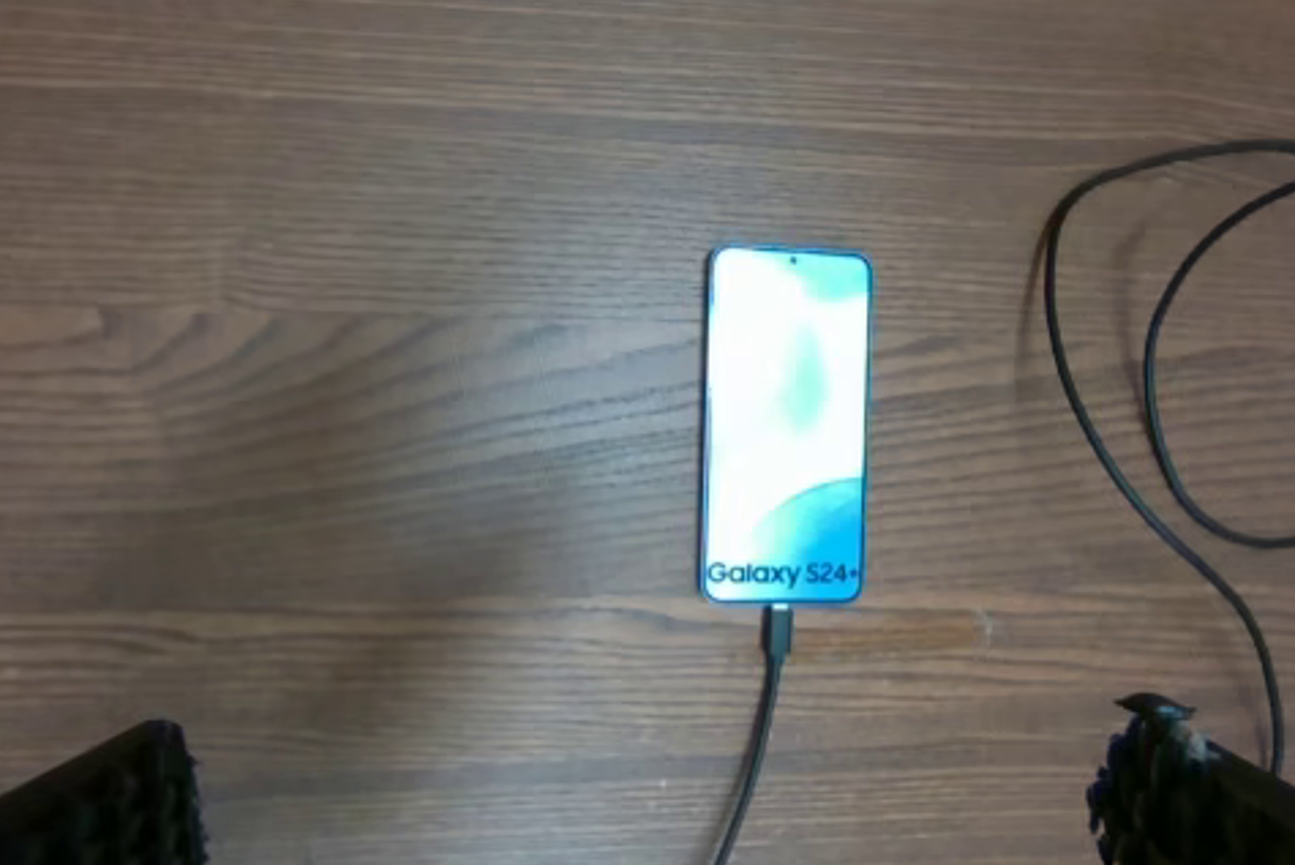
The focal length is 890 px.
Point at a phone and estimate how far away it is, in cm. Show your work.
Location: (789, 293)
Opposite edges: (781, 600), (790, 248)
Apparent size = √((790 − 781)² + (600 − 248)²) = 352 px
True size ≈ 15.6 cm
Depth = focal length × true size ÷ apparent size = 890 × 15.6 ÷ 352 = 39.4 cm
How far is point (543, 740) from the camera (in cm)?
38.7
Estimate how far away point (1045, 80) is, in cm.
42.3
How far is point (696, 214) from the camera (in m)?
0.40
